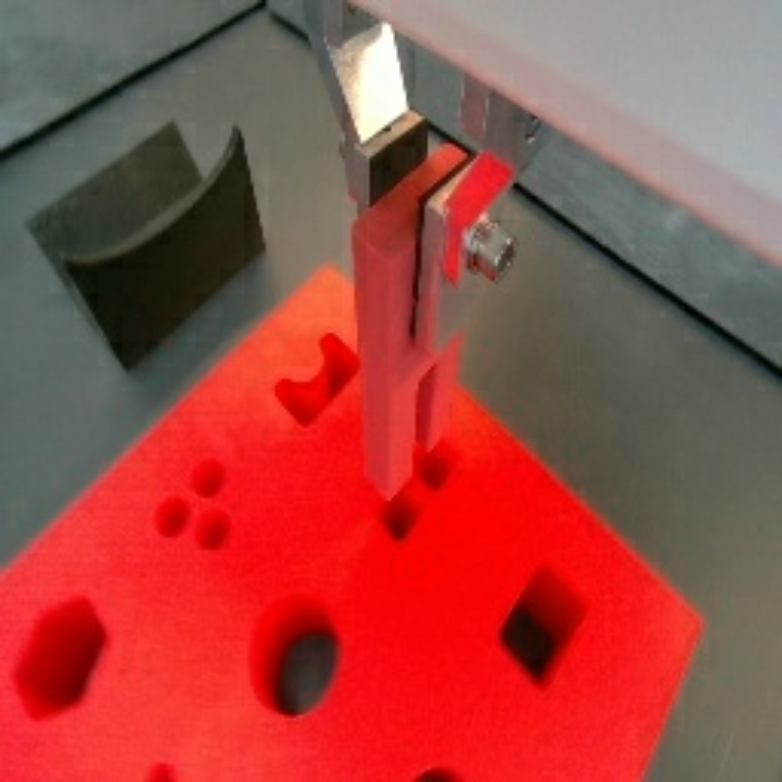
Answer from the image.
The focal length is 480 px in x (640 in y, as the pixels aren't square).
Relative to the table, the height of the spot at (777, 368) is 0.0 cm.
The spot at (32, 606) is 5.3 cm above the table.
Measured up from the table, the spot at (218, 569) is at 5.2 cm.
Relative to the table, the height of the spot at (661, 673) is 5.1 cm.
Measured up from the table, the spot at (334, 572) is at 5.2 cm.
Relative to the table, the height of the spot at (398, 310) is 15.5 cm.
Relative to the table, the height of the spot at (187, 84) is 0.0 cm.
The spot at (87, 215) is 2.8 cm above the table.
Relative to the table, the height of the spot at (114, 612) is 5.3 cm.
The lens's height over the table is 25.5 cm.
